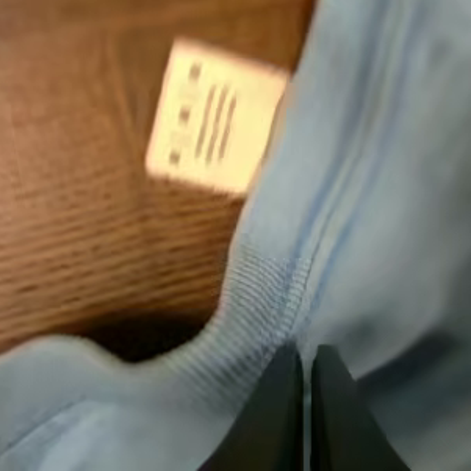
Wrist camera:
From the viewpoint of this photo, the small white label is 10 centimetres away.
